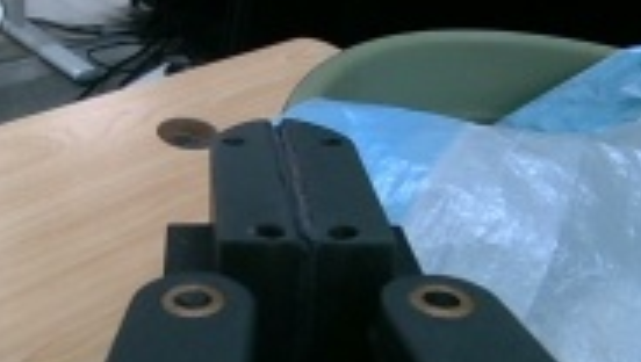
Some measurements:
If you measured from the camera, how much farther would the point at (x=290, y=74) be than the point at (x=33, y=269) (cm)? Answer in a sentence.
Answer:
The offset in depth of the point at (x=290, y=74) relative to the point at (x=33, y=269) is 29.2 cm.
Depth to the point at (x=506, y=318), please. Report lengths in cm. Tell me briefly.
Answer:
The depth of the point at (x=506, y=318) is 7.8 cm.
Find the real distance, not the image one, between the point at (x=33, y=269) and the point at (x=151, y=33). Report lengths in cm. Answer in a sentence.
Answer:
Between the point at (x=33, y=269) and the point at (x=151, y=33), the distance is 183.3 cm.
